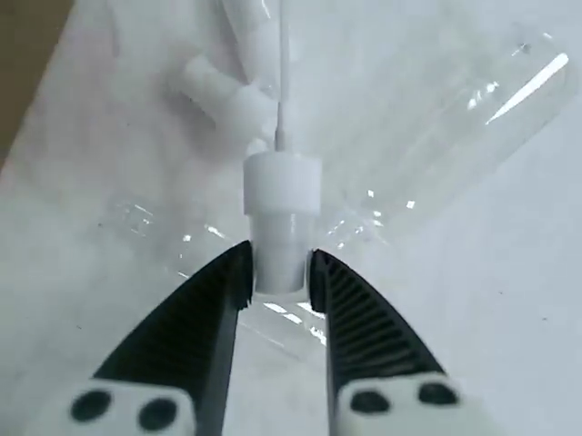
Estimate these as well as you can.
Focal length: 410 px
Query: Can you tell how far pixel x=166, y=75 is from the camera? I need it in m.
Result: 0.177 metres
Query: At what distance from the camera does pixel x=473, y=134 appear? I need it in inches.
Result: 7.9 inches
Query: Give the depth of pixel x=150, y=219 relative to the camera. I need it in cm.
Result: 18.3 centimetres
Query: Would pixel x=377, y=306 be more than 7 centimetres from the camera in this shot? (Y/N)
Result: Y
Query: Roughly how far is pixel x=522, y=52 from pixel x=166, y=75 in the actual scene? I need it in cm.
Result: 16.8 centimetres
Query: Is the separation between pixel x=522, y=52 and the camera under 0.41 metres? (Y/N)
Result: Y
